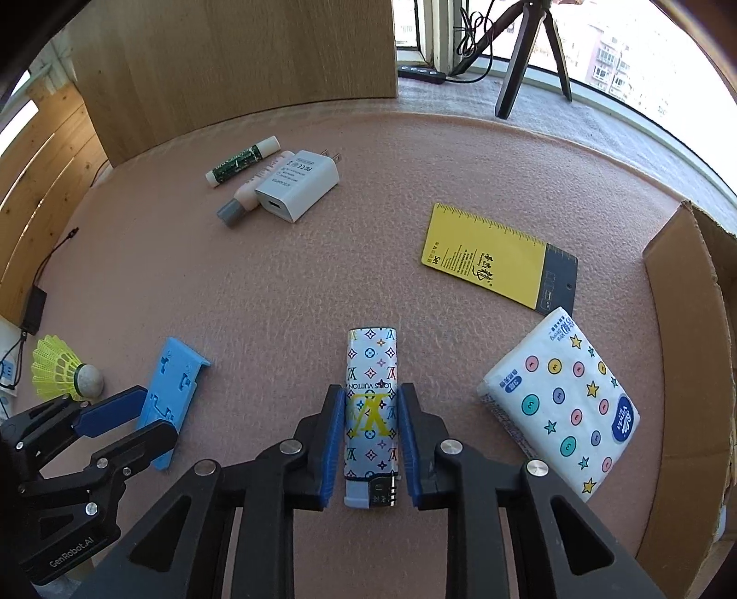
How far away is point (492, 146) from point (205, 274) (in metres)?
0.24

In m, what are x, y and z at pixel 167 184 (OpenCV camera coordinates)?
(-0.228, -0.153, 0.232)

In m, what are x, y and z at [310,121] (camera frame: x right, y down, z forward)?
(-0.061, -0.203, 0.234)

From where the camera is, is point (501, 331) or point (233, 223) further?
point (233, 223)

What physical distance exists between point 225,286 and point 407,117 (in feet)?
0.71

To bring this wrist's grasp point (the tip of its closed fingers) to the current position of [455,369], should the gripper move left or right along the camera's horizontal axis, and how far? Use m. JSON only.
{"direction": "right", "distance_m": 0.039}

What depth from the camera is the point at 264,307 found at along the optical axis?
15.3cm

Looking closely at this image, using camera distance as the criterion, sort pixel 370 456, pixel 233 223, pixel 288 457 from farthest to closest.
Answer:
pixel 233 223 → pixel 370 456 → pixel 288 457

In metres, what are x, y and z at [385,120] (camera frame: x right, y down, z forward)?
(0.014, -0.185, 0.216)

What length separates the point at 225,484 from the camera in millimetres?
65

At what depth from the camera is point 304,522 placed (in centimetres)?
10.8

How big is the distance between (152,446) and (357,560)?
0.384ft

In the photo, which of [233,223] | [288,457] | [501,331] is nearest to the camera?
[288,457]

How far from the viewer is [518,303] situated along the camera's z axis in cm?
13.7

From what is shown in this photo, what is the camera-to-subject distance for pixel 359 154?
0.20 meters

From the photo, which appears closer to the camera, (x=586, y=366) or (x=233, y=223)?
(x=586, y=366)

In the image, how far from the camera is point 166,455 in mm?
118

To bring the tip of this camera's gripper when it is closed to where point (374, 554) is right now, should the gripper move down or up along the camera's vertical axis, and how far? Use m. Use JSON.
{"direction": "down", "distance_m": 0.072}

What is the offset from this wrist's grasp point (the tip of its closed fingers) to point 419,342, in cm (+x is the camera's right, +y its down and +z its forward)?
(2.3, -2.6, 0.7)

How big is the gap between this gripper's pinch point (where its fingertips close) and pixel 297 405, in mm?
36

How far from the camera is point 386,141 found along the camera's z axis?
20.1 centimetres

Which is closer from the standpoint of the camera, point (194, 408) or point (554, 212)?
point (194, 408)

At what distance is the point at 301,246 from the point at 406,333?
8.4 cm

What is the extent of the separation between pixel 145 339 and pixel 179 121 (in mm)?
344

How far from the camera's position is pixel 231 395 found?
5.34 inches

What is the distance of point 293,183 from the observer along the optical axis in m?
0.16

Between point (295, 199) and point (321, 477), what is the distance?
0.15 meters
